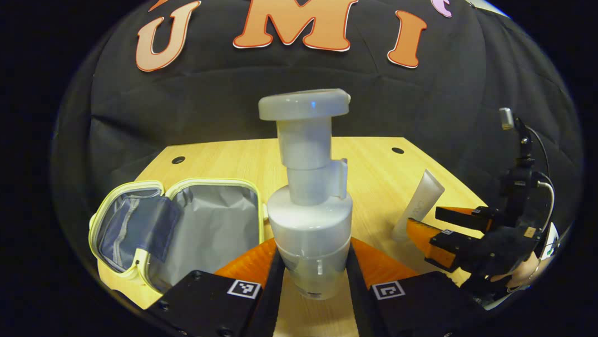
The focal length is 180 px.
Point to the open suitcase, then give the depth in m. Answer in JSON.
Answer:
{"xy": [184, 228], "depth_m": 0.312}

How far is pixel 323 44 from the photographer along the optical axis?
435mm

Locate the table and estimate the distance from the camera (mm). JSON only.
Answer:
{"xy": [372, 167], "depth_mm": 545}

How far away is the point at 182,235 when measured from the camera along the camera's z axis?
0.293 metres

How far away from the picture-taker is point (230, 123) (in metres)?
0.622

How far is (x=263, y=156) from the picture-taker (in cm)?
62.5

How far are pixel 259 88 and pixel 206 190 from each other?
39.6 centimetres

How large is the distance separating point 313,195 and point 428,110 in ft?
2.934

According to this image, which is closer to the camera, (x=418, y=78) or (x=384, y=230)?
(x=384, y=230)

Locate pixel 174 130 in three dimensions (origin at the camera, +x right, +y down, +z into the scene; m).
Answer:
(-0.532, -0.176, 0.608)

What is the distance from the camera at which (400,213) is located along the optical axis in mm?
359

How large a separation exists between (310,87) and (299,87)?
0.039 m

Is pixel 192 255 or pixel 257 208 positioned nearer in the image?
pixel 192 255

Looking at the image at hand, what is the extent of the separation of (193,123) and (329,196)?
0.710 m

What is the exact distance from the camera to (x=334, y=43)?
16.98 inches

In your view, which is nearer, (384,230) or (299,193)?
(299,193)

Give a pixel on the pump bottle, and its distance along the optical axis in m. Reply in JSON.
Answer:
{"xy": [309, 200], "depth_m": 0.089}

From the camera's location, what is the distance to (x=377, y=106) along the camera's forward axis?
2.091 feet

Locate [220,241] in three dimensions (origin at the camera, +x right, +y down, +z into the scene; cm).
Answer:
(-15.9, 16.3, 30.3)

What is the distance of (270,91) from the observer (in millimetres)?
547
